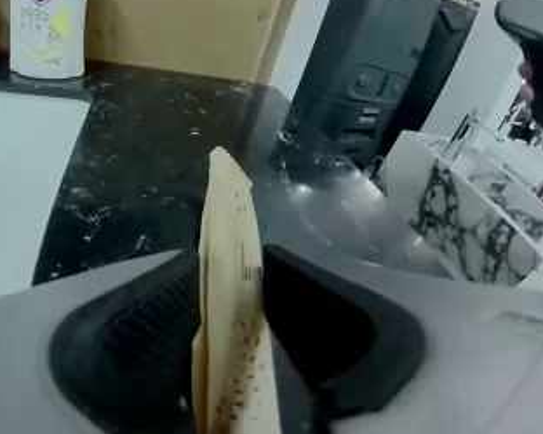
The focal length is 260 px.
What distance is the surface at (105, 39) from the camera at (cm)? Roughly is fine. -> 25
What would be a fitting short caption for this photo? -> Gripper holding a tan item by a dark counter
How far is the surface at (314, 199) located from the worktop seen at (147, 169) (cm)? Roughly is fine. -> 14
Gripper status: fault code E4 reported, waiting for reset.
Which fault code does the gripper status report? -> The gripper status reports fault code E4.
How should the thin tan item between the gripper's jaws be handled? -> Hold it with a light, steady grip so it doesn't get crushed or bent.
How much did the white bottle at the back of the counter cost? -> Can't tell from the photo.
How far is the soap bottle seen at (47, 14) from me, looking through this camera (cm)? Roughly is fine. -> 15
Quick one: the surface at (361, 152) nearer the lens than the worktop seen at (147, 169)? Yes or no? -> no
